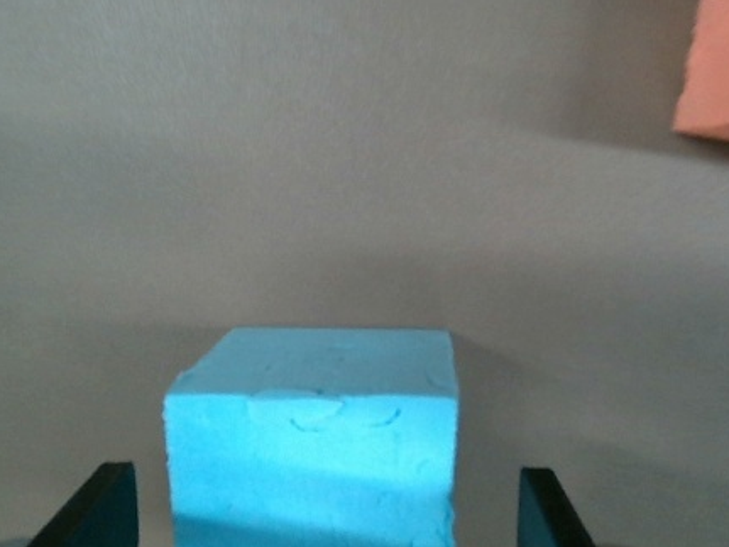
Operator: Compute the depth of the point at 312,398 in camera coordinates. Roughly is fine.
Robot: approximately 133 mm
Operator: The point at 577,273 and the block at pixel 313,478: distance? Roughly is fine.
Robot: approximately 93 mm
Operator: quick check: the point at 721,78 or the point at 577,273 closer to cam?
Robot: the point at 721,78
